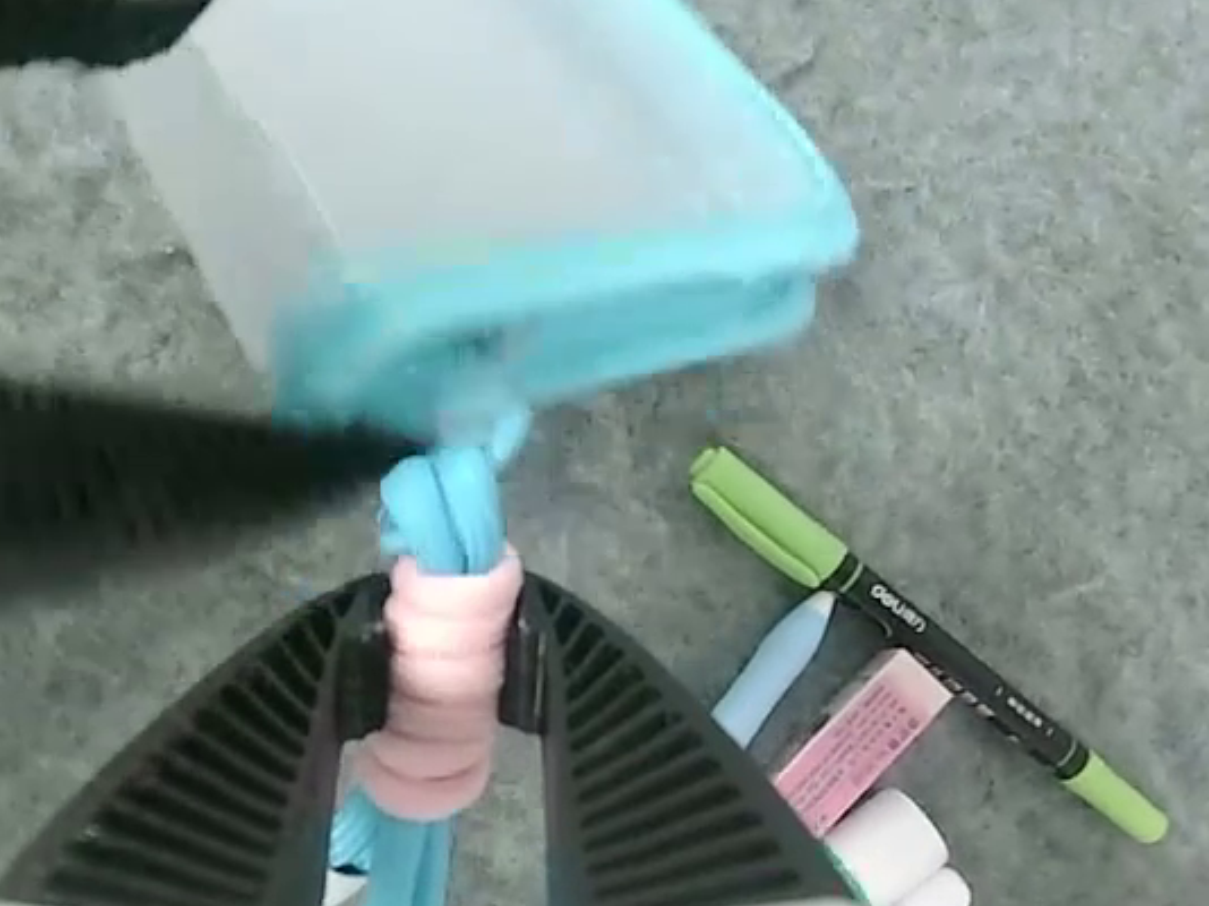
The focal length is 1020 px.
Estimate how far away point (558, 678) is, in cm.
11.2
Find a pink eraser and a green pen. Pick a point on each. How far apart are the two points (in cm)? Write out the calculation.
Pink eraser: at (859, 739), depth ~ 24.5 cm
Green pen: at (897, 630), depth ~ 25.0 cm
Difference across the image ~ 2.7 cm
Depth difference = 25.0 - 24.5 = 0.5 cm
Total distance = sqrt(difference across the image**2 + depth difference**2) = sqrt(2.7**2 + 0.5**2) = 2.7 cm
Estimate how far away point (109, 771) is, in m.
0.092
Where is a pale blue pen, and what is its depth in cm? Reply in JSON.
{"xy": [773, 671], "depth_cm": 24.8}
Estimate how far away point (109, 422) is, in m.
0.111
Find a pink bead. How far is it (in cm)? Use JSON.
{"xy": [442, 671], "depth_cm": 12.0}
